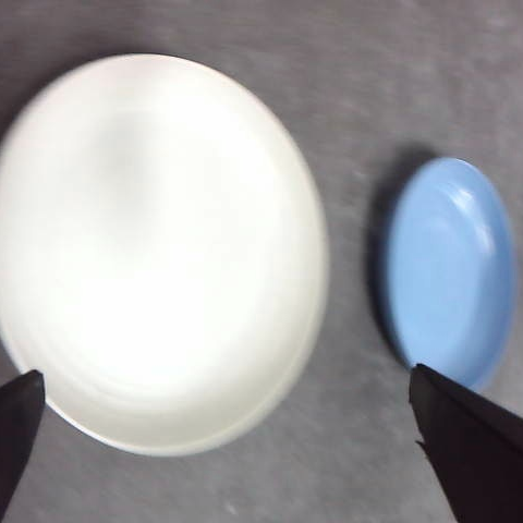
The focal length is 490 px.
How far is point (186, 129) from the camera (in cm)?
28.4
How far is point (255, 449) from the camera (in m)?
0.316
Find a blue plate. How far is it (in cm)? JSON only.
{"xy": [450, 271], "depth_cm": 44.6}
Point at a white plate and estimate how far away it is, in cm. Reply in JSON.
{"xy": [154, 247], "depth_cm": 27.2}
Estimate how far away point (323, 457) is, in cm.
35.2
